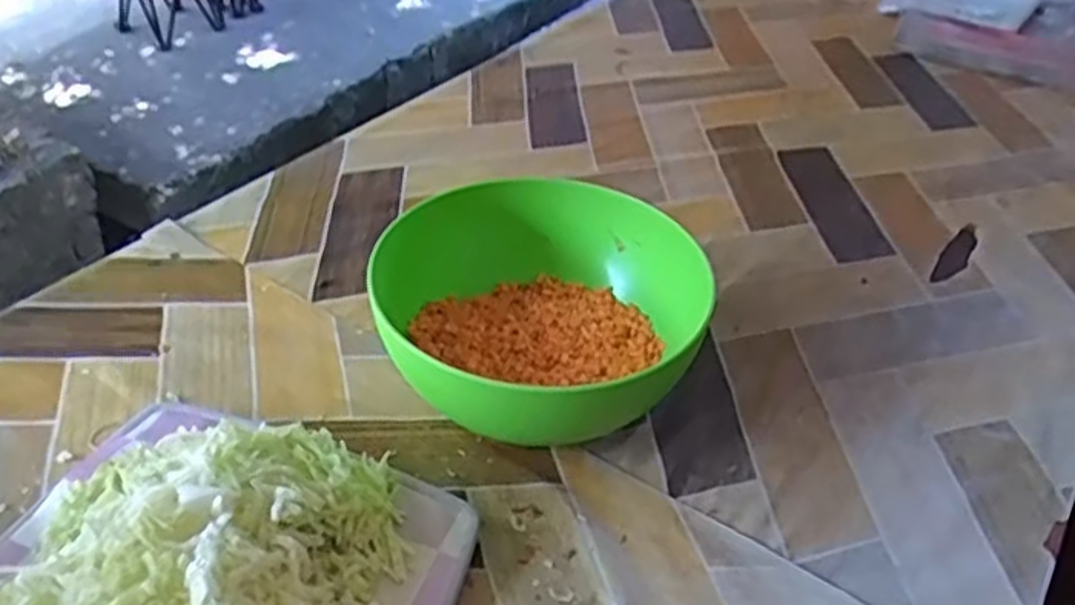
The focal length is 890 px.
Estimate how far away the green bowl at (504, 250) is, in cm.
51.2
